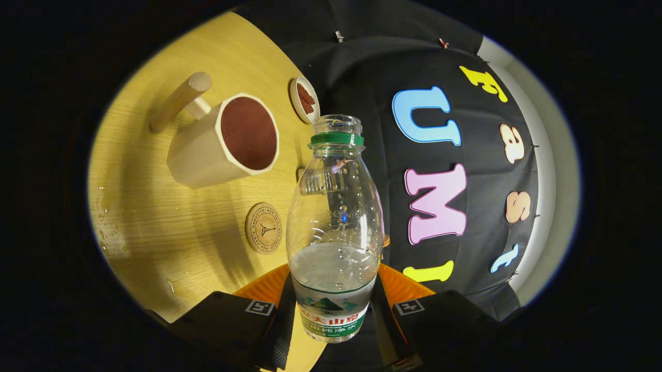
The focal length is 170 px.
the uncapped bottle at (334, 227) depth from viewpoint - 3.5 inches
pixel (243, 265) depth from viewpoint - 7.2 inches
the cup at (222, 142) depth from viewpoint - 3.3 inches
pixel (362, 238) depth from viewpoint - 3.6 inches
pixel (456, 207) depth from viewpoint - 22.5 inches
pixel (333, 318) depth from viewpoint - 3.4 inches
farthest of pixel (346, 85) and pixel (241, 146) - pixel (346, 85)
the cup at (222, 142) to the uncapped bottle at (334, 227) dist - 3.6 inches
